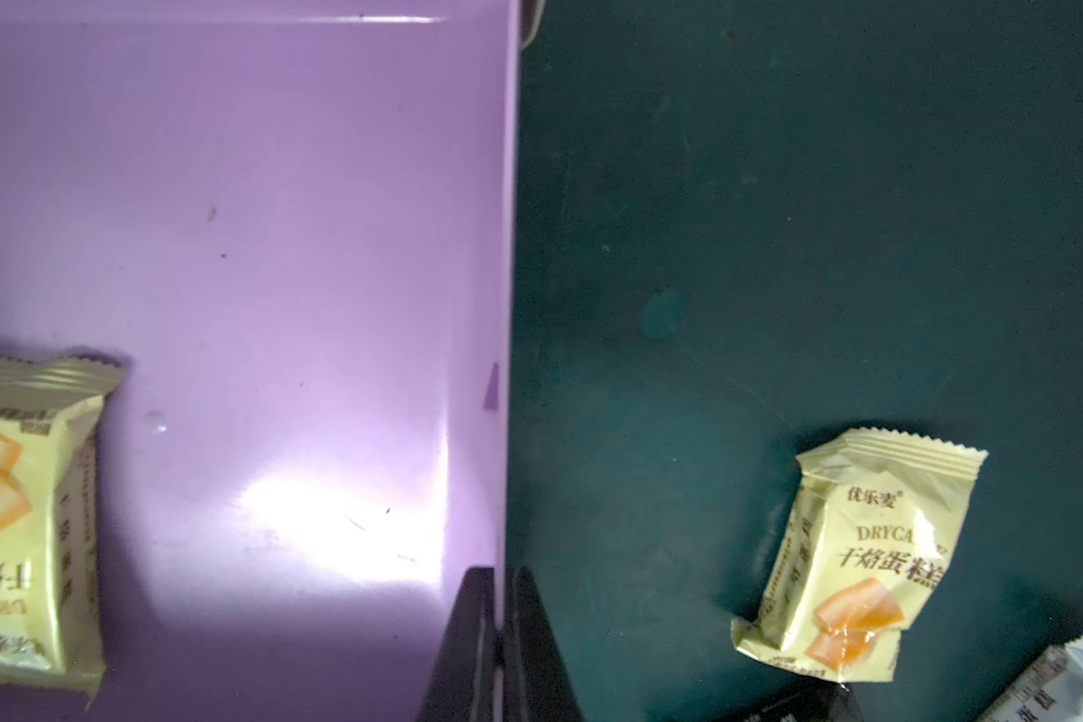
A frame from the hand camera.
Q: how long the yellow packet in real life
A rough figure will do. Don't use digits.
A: eight centimetres
